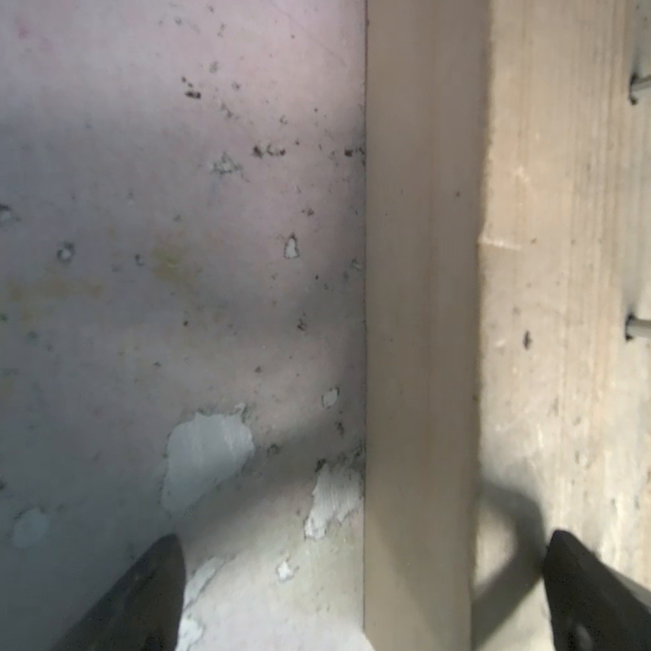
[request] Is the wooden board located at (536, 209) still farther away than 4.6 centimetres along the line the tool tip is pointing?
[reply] No
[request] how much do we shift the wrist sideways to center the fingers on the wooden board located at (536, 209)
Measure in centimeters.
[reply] right 3.3
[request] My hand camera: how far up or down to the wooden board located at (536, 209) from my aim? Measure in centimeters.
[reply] up 6.1
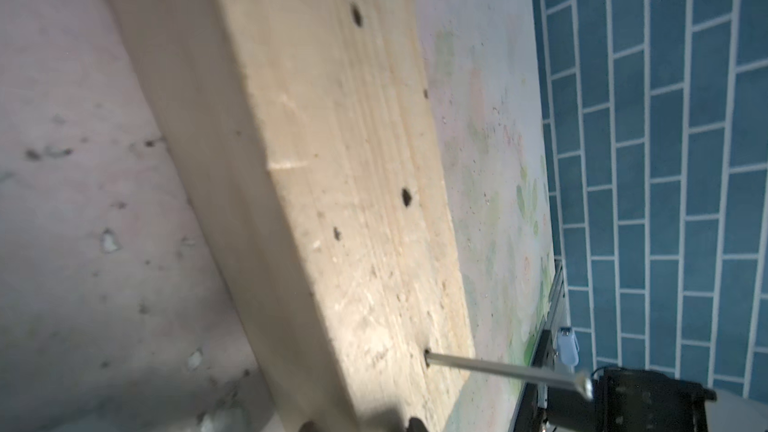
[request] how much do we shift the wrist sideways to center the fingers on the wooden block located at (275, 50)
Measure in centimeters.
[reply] left 1.8
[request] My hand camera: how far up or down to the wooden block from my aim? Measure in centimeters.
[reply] up 9.4
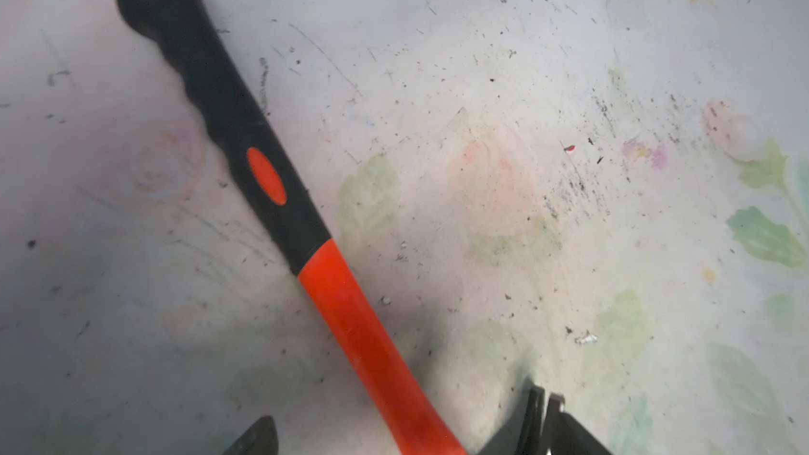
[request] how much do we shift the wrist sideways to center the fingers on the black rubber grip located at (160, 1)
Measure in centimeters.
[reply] left 10.3
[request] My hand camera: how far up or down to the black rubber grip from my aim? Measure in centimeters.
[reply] up 10.9
